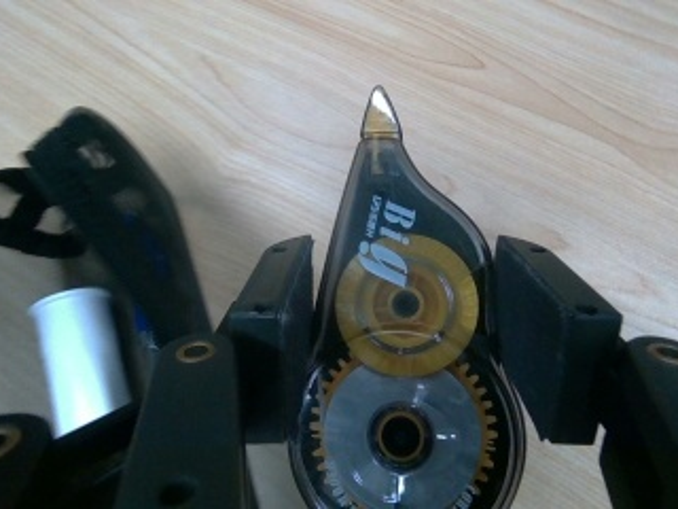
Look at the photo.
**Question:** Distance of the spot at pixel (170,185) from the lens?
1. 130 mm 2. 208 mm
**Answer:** 2

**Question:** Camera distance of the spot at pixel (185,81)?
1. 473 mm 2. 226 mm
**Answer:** 2

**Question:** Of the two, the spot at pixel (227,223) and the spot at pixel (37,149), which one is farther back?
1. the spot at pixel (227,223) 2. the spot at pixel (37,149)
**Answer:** 1

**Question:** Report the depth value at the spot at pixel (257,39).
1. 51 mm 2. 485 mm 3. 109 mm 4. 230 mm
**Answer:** 4

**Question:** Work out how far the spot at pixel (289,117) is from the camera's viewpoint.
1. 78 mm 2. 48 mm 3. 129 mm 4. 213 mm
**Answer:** 4

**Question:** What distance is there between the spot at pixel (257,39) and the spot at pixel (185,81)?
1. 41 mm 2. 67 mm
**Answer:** 1

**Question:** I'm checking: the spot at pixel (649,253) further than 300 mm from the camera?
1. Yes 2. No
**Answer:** 2

